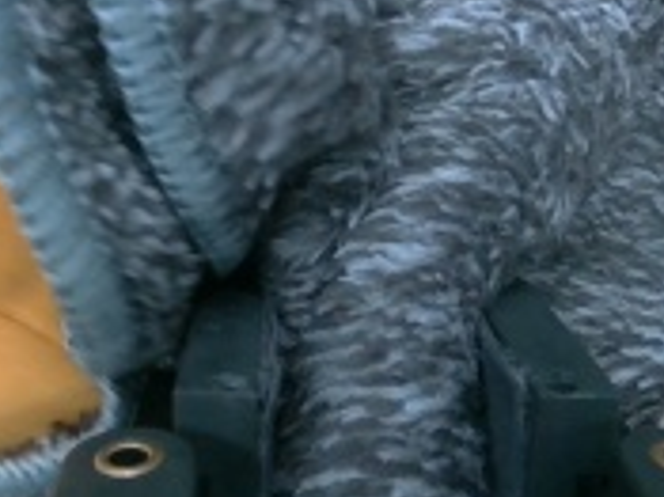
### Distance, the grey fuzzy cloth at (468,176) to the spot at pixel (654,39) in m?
0.042 m

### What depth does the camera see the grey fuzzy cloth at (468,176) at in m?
0.089 m

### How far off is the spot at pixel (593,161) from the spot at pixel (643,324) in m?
0.020 m

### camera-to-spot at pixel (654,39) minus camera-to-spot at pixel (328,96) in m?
0.025 m

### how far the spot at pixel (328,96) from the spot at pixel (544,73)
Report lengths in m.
0.025 m

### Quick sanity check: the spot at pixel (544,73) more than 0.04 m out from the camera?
yes

